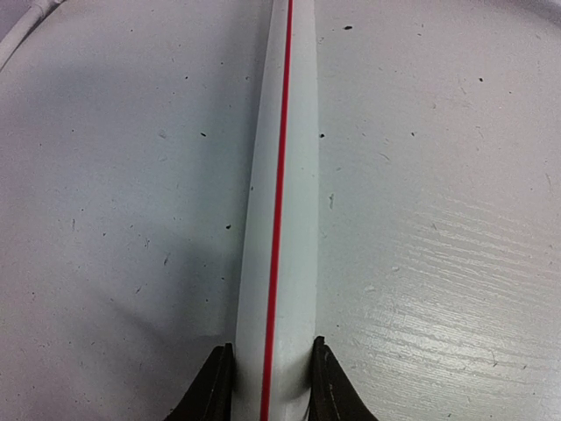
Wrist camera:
Need the vertical delta between the gripper's pointing axis and the red-striped white pipe at 275,332 in gripper coordinates. -> 0.4 inches up.
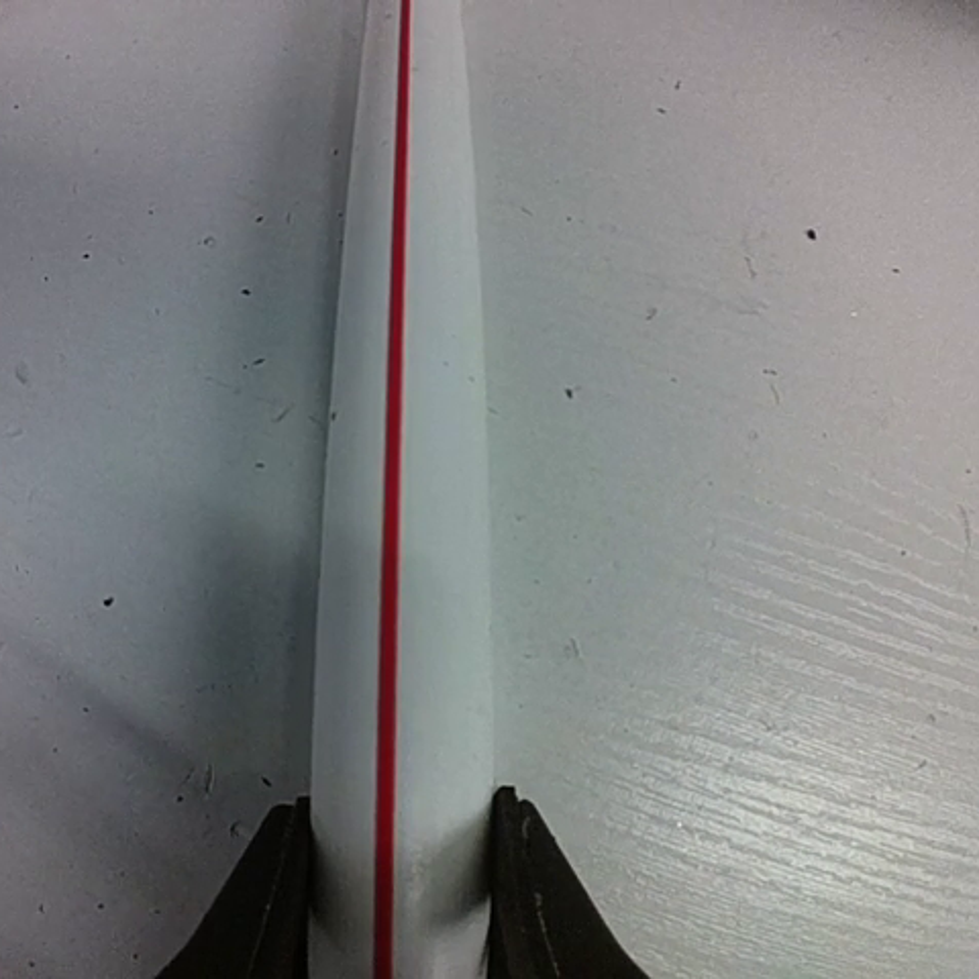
Need the vertical delta between the gripper's pointing axis and the red-striped white pipe at 406,692 in gripper coordinates. -> 0.8 inches up.
